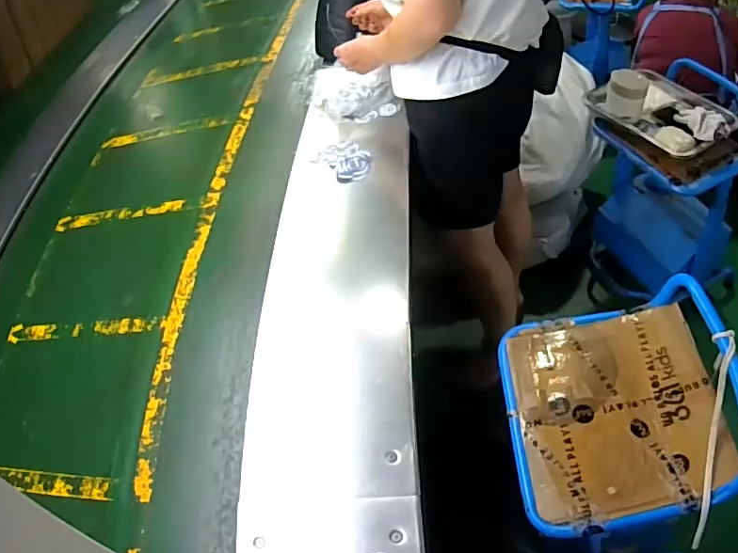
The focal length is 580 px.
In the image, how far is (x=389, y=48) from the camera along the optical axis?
0.976 metres

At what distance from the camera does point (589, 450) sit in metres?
0.781

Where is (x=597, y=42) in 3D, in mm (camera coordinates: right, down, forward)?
(770, -839, 1818)

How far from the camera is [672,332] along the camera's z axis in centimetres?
85.6

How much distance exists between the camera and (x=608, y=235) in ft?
5.294

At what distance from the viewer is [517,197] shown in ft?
4.452

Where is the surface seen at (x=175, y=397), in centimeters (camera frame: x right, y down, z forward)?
(-30.9, 18.2, 85.5)

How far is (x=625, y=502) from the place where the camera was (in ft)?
2.353

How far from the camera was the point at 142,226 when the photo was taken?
1144 millimetres

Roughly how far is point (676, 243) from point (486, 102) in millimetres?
755

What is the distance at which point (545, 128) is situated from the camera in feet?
4.960

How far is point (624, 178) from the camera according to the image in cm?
154.5

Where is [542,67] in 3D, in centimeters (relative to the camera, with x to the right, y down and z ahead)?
(32.0, -40.5, 103.3)
